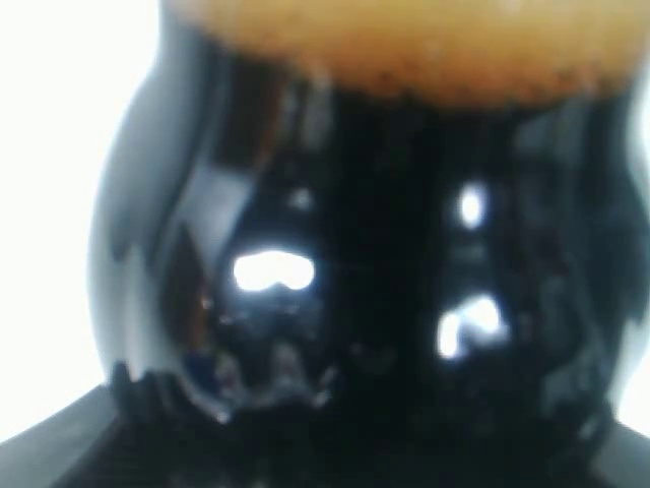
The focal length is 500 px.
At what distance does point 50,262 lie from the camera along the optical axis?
0.248 meters

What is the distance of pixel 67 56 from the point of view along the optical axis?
1.264 ft

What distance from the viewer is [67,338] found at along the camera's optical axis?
221 millimetres

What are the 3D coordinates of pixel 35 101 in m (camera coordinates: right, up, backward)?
(-0.196, 0.082, -0.344)

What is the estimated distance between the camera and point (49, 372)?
0.688ft

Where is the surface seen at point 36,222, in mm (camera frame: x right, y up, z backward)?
(-151, 0, -266)

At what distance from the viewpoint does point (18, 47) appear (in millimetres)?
389

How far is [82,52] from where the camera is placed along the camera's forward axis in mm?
390

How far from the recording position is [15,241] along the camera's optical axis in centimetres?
25.6

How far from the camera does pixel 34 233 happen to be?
26.1cm

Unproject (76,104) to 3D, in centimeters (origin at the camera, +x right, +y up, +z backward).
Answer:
(-16.8, 8.0, -34.4)

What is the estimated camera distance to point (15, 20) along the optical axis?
1.340ft
